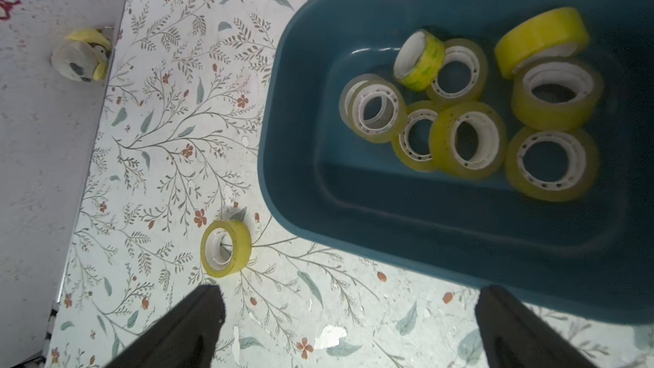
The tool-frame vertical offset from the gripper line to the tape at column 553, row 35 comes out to 2.7 in up.
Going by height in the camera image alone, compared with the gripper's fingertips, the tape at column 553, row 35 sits higher.
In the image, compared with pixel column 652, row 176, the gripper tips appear lower.
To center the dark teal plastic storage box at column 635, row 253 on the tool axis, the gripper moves 6.1 in right and 1.1 in down.
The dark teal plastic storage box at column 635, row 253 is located 6.5 in from the end effector's fingertips.
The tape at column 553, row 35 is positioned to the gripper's right.
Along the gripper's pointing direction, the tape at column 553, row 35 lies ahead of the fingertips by 4.2 in.
